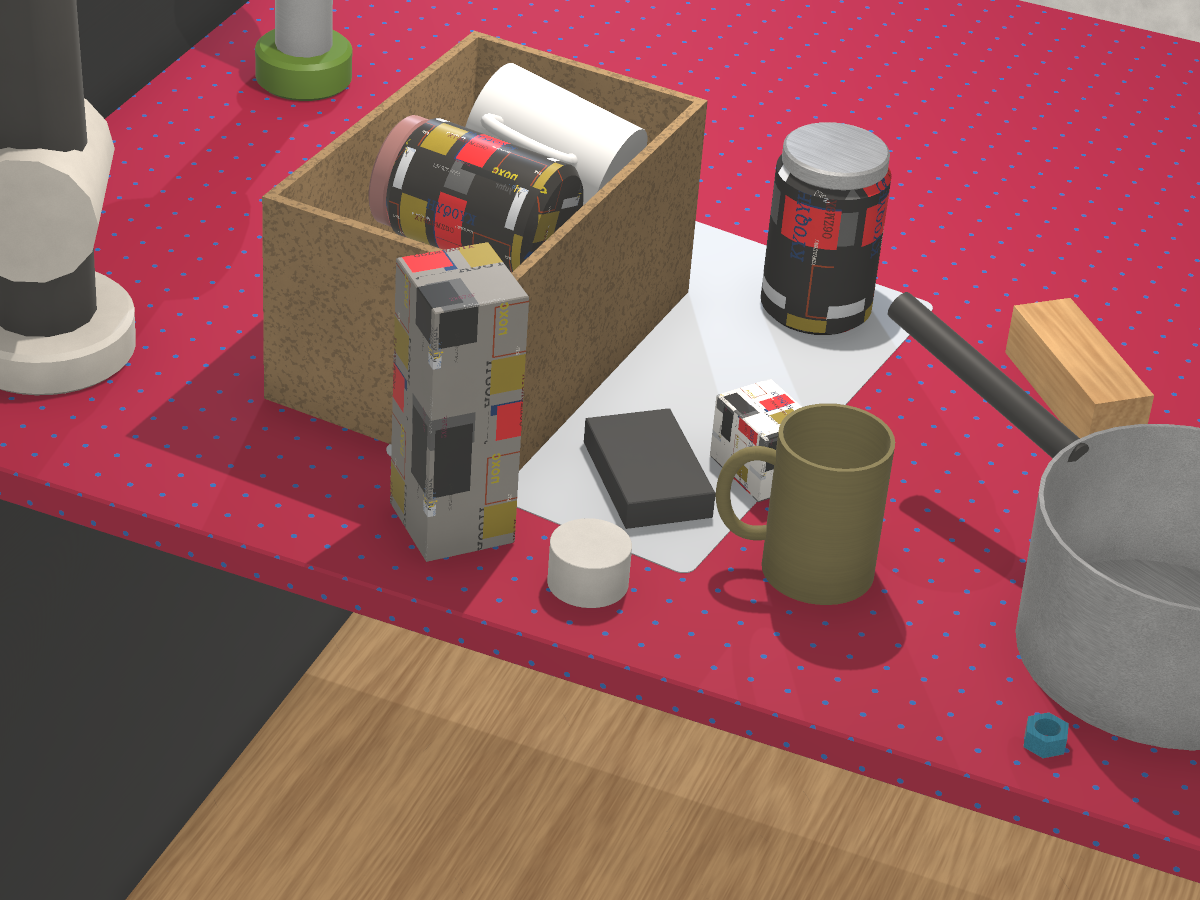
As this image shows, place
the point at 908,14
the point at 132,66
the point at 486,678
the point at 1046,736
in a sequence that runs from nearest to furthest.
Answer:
1. the point at 1046,736
2. the point at 132,66
3. the point at 908,14
4. the point at 486,678

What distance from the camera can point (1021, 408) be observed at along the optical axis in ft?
5.89

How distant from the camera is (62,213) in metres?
1.86

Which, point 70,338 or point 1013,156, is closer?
point 70,338

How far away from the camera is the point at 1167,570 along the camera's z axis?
185.4cm

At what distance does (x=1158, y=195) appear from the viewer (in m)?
2.29

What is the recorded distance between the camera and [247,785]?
2923mm

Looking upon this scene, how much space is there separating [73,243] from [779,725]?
60.1 cm

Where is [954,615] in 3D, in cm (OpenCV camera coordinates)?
(23.8, 11.1, 180.5)

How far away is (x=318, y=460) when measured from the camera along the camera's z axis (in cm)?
190.0

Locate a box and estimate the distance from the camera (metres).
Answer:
[648,468], 1.877 metres

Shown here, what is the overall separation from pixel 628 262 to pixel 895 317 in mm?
220

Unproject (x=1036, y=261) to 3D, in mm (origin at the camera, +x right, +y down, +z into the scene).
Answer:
(355, -153, 2184)

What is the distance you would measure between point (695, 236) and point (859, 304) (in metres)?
0.18

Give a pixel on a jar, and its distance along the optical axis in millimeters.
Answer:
(470, 189), 1878 millimeters

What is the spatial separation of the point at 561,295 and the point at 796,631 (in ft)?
0.95

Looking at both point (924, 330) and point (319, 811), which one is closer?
point (924, 330)

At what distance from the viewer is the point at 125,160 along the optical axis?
2.22m

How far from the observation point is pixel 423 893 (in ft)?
9.21
